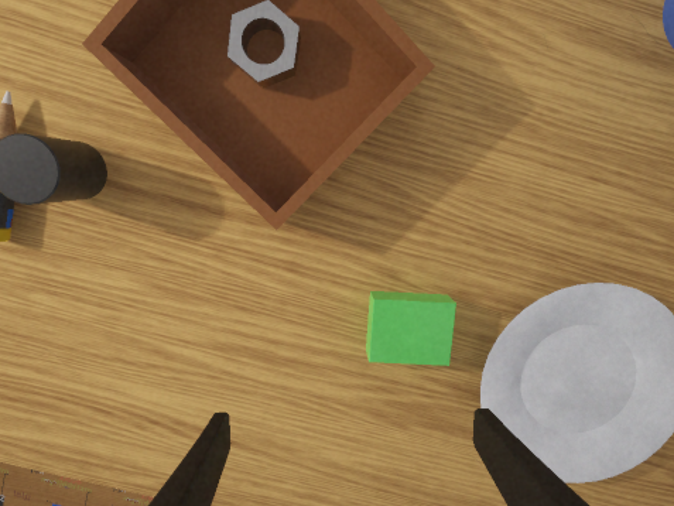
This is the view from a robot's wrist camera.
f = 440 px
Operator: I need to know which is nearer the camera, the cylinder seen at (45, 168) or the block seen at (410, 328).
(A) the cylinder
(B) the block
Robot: A
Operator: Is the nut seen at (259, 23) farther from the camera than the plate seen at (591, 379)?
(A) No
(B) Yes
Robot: A
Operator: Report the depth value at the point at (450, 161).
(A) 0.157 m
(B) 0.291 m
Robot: B
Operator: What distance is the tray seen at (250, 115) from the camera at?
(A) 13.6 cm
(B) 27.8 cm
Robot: B
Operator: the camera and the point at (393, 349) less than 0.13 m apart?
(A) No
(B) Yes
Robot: A
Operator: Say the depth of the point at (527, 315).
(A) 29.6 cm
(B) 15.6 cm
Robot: A
